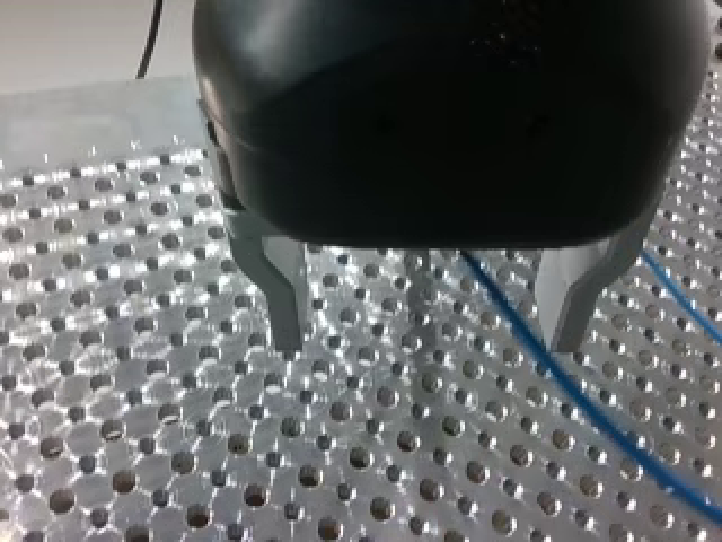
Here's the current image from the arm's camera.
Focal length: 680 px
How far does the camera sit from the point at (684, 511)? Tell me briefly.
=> 0.260 meters or so.
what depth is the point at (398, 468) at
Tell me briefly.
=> Estimated at 0.254 meters.
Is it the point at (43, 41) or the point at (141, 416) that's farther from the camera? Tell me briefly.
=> It's the point at (43, 41).
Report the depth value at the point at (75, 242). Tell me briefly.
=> Estimated at 0.296 meters.
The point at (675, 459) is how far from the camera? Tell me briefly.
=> The camera is 0.275 meters from the point at (675, 459).
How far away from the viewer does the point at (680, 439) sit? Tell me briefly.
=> 0.280 meters, roughly.
